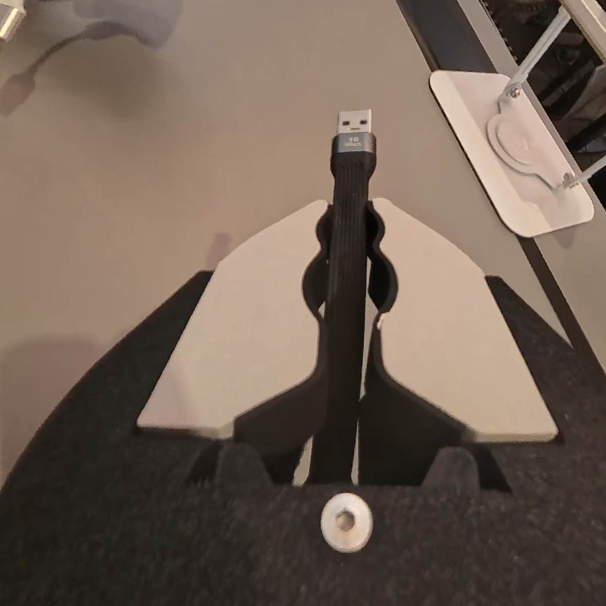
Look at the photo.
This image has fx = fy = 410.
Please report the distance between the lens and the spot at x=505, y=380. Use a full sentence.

The depth of the spot at x=505, y=380 is 7.1 centimetres.

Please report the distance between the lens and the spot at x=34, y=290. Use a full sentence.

The depth of the spot at x=34, y=290 is 25.9 centimetres.

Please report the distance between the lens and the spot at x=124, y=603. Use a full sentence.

The depth of the spot at x=124, y=603 is 5.1 centimetres.

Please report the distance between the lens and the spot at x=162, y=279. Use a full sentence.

The depth of the spot at x=162, y=279 is 28.2 centimetres.

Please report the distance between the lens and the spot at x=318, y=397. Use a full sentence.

The depth of the spot at x=318, y=397 is 7.8 centimetres.

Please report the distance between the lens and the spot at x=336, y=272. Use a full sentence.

The depth of the spot at x=336, y=272 is 11.3 centimetres.

